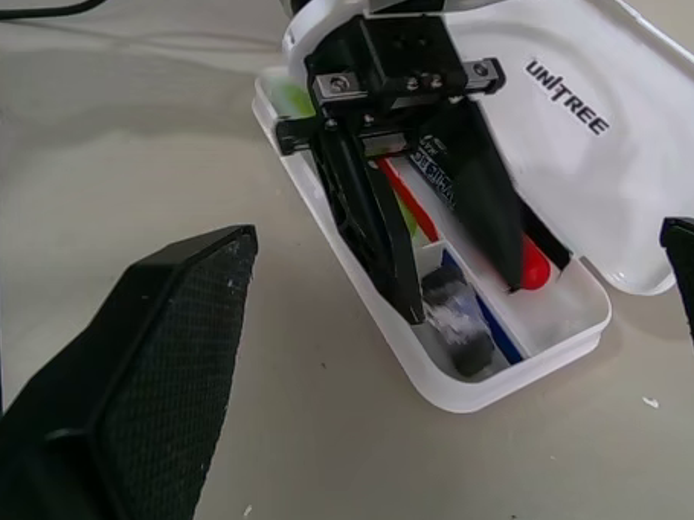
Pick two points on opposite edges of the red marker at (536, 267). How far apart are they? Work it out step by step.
Actual span ~ 1.7 cm
Edges: (535, 291), (538, 248)
Span in the image = sqrt((538 - 535)**2 + (291 - 248)**2) = 43 px
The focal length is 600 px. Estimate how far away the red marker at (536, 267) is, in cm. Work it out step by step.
Depth = focal length * actual span / span in the image = 600 * 1.7 / 43 = 23.7 cm
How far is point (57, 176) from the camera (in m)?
0.264
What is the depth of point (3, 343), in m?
0.207
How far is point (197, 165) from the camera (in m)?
0.282
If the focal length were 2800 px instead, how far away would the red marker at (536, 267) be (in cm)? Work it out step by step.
Depth = focal length * actual span / span in the image = 2800 * 1.7 / 43 = 110.7 cm
